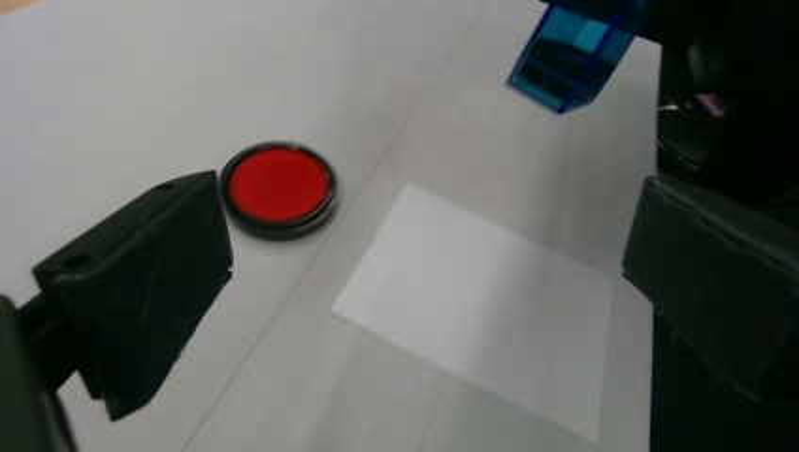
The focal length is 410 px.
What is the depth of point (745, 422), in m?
0.223
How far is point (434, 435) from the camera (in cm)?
19.1
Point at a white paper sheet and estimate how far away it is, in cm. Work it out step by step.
Position in the image: (470, 296)
Opposite edges: (370, 247), (604, 361)
Apparent size = √((604 − 370)² + (361 − 247)²) = 260 px
Real size ≈ 14.8 cm
Depth = focal length × real size / apparent size = 410 × 14.8 / 260 = 23.3 cm
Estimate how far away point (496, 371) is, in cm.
21.4
